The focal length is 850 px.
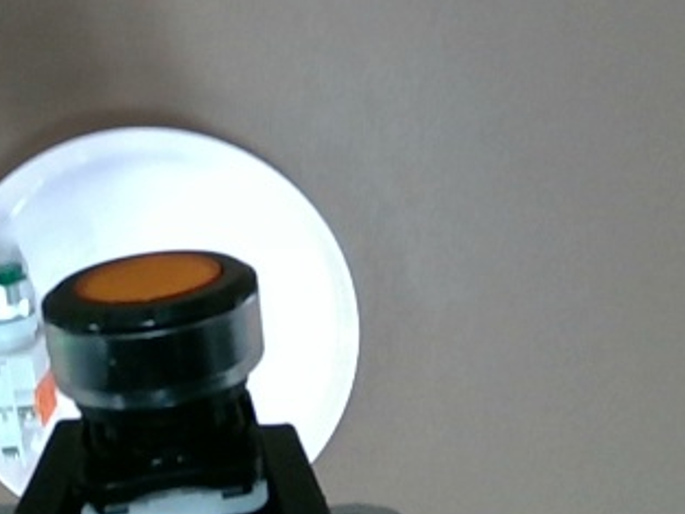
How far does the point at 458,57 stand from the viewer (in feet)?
1.24

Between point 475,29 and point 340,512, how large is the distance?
0.29 m

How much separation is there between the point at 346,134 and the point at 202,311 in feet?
0.85

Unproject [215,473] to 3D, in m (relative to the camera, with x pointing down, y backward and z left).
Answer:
(0.032, -0.131, 0.019)

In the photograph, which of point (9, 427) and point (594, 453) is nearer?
point (9, 427)

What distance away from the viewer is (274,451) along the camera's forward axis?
0.486ft

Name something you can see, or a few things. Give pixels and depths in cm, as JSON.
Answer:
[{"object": "plate", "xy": [296, 265], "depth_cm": 38.0}, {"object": "switch", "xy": [152, 324], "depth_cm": 12.5}]

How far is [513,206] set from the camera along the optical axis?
1.306 ft

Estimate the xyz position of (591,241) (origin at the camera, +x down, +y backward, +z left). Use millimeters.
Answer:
(-8, -408, -113)

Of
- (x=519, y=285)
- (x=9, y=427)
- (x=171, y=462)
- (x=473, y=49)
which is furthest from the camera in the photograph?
(x=519, y=285)

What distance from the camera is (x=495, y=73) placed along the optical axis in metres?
0.38

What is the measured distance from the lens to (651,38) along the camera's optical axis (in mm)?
389

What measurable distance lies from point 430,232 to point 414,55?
0.08m

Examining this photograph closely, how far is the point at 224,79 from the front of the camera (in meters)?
0.36

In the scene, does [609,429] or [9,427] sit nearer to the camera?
[9,427]

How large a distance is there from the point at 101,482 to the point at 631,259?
331 millimetres

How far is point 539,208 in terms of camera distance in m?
0.40

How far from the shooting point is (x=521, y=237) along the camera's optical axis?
0.40 meters
